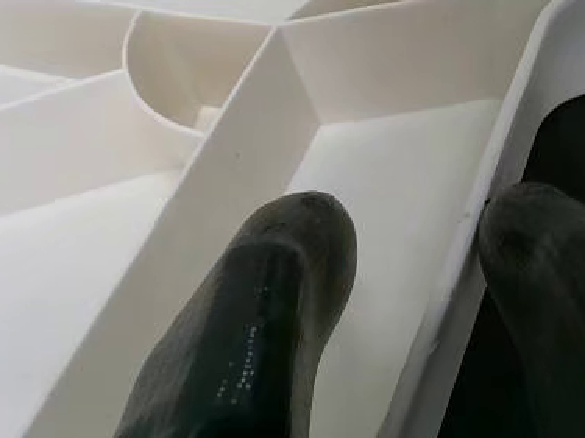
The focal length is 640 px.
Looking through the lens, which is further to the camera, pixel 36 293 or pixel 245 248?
pixel 36 293

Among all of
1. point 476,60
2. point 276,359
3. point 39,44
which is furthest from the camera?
point 39,44

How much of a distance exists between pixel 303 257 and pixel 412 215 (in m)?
0.071

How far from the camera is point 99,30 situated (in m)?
0.187

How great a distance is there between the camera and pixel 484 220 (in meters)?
0.092

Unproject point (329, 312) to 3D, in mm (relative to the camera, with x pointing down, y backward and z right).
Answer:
(13, -87, 5)

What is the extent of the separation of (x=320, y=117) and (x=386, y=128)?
0.019m

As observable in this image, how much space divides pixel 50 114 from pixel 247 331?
0.406 ft

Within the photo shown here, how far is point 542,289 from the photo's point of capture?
73 millimetres

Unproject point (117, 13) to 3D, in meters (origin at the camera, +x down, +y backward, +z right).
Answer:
(-0.057, -0.177, -0.048)

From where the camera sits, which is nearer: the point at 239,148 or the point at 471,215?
the point at 471,215

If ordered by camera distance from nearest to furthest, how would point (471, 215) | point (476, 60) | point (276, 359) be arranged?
point (276, 359) → point (471, 215) → point (476, 60)

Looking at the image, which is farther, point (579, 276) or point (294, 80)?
point (294, 80)

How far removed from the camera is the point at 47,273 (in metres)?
0.172

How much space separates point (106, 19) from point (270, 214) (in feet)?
0.393

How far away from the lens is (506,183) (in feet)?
0.380

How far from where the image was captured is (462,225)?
9.8 cm

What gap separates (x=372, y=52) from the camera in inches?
5.96

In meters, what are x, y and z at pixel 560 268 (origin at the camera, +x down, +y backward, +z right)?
(0.006, -0.069, 0.030)

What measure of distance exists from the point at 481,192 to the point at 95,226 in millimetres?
111

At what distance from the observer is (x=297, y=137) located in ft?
0.538

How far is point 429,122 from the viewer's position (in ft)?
0.511
